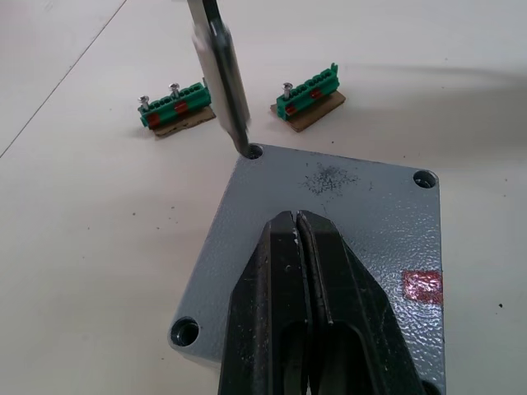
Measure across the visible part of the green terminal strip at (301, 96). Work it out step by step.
Real span ≈ 4.6 cm
Endpoints: (277, 112), (336, 75)
Apparent span = sqrt((336 - 277)^2 + (112 - 75)^2) = 70 px
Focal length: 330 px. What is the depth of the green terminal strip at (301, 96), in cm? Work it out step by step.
Depth = focal length * real span / apparent span = 330 * 4.6 / 70 = 21.7 cm
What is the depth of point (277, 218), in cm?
9.7
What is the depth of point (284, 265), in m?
0.071
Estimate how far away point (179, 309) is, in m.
0.091
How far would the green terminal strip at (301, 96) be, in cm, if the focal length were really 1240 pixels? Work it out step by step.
Depth = focal length * real span / apparent span = 1240 * 4.6 / 70 = 81.5 cm
